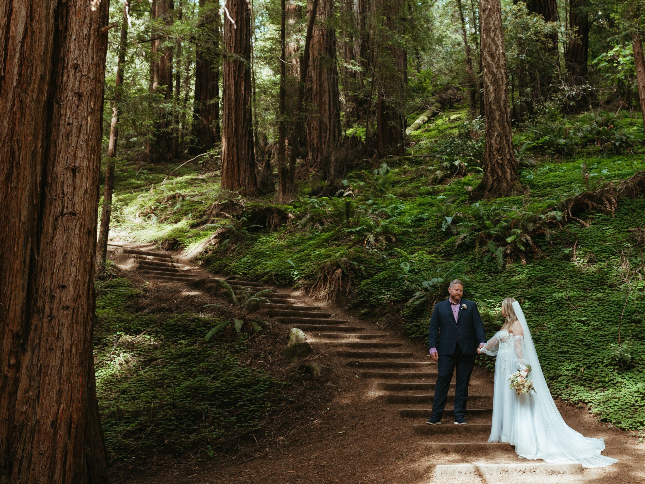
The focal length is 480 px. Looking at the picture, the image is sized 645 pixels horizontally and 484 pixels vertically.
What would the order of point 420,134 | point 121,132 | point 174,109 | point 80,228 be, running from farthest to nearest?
point 420,134, point 174,109, point 121,132, point 80,228

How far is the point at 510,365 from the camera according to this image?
18.7 ft

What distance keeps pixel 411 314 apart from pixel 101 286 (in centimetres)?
619

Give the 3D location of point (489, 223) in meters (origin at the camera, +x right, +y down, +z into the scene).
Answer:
(3.75, -0.42, 10.92)

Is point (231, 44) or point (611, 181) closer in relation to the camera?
point (611, 181)

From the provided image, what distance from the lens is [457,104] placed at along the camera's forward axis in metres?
26.0

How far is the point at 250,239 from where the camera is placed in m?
13.7

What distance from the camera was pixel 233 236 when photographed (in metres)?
13.5

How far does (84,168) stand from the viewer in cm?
409

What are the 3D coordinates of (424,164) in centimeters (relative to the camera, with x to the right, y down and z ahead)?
(362, -274, 1718)

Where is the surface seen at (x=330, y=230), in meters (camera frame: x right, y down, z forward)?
(0.21, -0.32, 13.42)

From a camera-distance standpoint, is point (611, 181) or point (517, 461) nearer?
point (517, 461)

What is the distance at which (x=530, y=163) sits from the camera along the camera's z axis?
46.2ft

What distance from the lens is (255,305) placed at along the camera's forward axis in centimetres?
964

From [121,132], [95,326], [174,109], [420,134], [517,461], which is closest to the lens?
[517,461]

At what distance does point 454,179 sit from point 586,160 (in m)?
3.60

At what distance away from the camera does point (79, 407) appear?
3891 mm

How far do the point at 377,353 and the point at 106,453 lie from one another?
16.0 feet

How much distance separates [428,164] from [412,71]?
15408 mm

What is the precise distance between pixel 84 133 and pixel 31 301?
1.47 meters

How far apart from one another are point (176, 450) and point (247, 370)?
5.95 feet

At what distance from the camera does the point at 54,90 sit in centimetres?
413

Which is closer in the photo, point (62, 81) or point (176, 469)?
point (62, 81)
